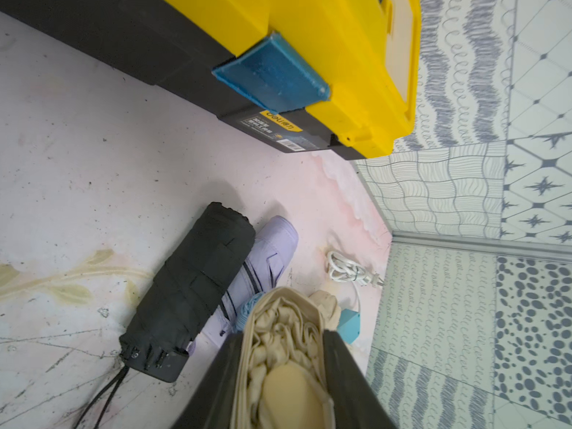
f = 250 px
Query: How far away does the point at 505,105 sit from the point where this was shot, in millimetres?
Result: Close to 373 millimetres.
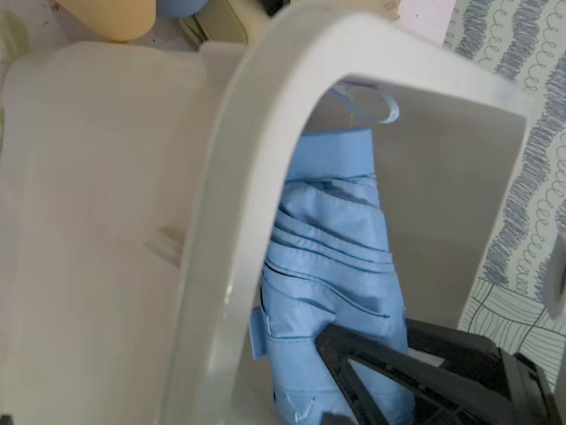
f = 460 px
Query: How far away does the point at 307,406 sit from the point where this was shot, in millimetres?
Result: Close to 263 millimetres.
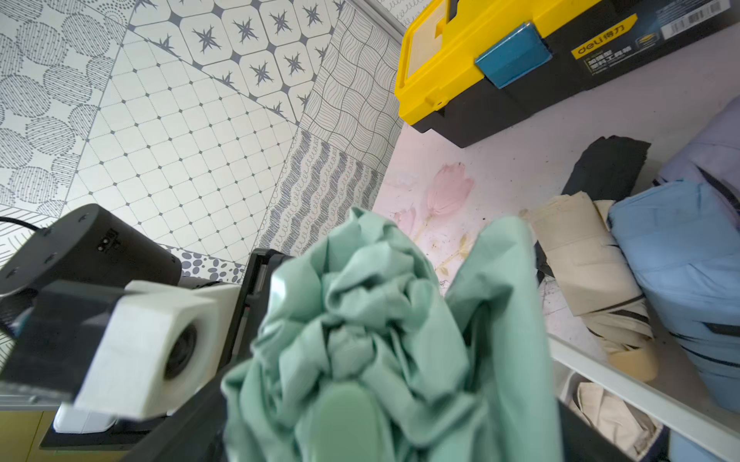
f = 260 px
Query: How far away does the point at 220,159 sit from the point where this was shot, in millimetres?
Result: Close to 586 millimetres.
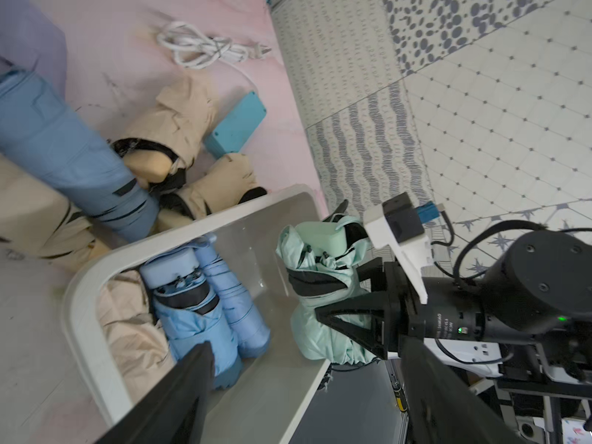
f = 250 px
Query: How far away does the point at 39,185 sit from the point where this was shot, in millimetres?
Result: Close to 196 millimetres.
